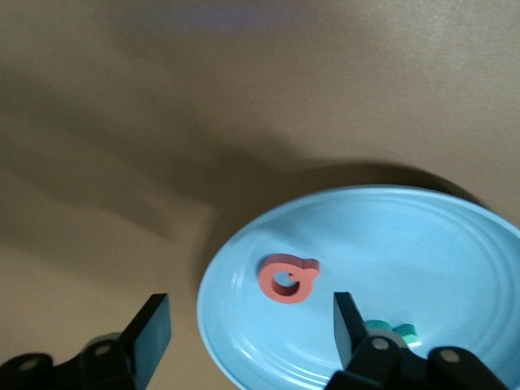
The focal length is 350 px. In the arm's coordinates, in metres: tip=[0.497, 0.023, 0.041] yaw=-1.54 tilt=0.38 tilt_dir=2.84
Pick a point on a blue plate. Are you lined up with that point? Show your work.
Blue plate: at (451, 256)
Going straight down, the gripper lands at: (263, 251)
Gap right in the image ≈ 0.104 m
Gap up in the image ≈ 0.003 m
Image right, in the arm's axes = (cos(yaw), sin(yaw)) = (cos(-1.54), sin(-1.54)) = (0.031, -1.000)
Image up, in the arm's axes = (-sin(yaw), cos(yaw)) = (1.000, 0.031)
Move = gap right · image right + gap up · image up = 0.104 · (0.031, -1.000) + 0.003 · (1.000, 0.031) = (0.006, -0.104) m
Goal = tip + move = (0.497, 0.023) + (0.006, -0.104) = (0.503, -0.081) m
Length of the move = √(0.006² + (-0.104)²) = 0.104 m
Lined up (within 0.02 m)? 0.104 ≥ 0.02, so no
